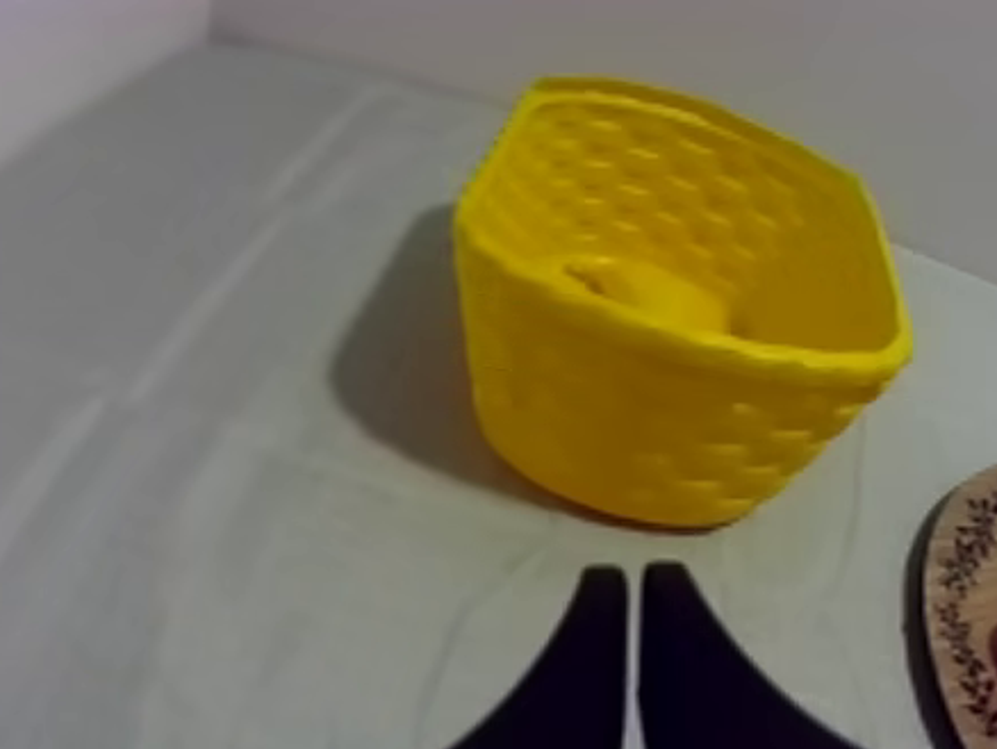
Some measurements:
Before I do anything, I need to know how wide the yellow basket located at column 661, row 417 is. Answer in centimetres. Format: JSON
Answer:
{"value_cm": 17.9}
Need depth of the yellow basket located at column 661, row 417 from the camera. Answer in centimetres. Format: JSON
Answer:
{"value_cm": 34.3}
